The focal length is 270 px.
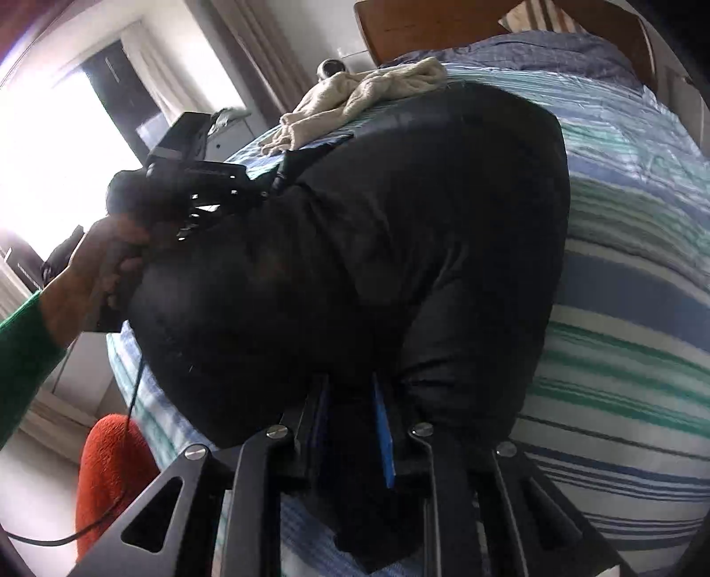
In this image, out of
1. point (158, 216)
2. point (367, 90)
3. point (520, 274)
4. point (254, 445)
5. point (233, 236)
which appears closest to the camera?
point (254, 445)

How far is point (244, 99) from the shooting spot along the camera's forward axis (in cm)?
146.2

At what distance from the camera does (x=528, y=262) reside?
0.109 m

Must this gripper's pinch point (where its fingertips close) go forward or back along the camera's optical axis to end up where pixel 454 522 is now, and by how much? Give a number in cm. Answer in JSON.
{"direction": "back", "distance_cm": 9.0}

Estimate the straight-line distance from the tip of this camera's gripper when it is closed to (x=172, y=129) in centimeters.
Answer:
27.8

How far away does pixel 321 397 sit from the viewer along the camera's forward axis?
9.2 cm

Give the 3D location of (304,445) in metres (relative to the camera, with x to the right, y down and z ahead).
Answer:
(-0.013, 0.039, 0.068)

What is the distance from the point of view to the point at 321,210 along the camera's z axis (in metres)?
0.149

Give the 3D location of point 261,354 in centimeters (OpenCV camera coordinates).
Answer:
(-4.1, 2.2, 12.0)

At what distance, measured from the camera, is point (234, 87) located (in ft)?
4.427

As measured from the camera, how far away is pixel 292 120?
0.516 m

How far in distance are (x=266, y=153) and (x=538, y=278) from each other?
58.2cm

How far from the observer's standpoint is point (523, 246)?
0.109m

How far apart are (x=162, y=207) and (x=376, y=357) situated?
0.648ft

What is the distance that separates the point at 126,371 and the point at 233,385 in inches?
9.92

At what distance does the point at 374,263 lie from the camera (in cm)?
13.0

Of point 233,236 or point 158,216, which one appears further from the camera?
point 158,216

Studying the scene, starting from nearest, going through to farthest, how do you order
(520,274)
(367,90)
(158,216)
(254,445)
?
(254,445) < (520,274) < (158,216) < (367,90)

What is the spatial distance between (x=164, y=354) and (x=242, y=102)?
2.163 metres

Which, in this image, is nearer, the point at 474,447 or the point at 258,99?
the point at 474,447

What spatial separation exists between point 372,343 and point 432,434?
0.060m

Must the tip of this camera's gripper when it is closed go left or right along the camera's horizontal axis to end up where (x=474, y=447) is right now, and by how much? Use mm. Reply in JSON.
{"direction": "right", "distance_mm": 35}

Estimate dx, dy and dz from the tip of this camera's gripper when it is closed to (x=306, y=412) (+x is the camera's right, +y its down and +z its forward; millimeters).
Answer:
(-15, -2, -46)

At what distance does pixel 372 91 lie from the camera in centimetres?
51.9

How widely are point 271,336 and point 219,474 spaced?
72mm

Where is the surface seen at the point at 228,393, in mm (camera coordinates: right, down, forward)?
(-56, 40, 112)

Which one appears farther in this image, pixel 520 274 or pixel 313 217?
pixel 313 217
